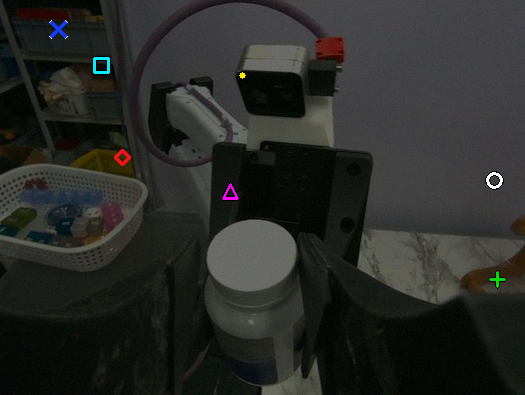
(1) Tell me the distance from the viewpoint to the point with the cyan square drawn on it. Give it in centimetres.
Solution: 205.9 cm
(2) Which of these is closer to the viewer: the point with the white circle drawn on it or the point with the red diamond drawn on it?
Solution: the point with the white circle drawn on it
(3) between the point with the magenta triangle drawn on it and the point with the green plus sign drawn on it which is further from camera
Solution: the point with the green plus sign drawn on it
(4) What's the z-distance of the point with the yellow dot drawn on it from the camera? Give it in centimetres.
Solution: 18.7 cm
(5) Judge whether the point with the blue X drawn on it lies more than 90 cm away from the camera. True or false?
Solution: true
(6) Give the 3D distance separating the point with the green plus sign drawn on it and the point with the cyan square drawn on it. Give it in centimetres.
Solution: 230.8 cm
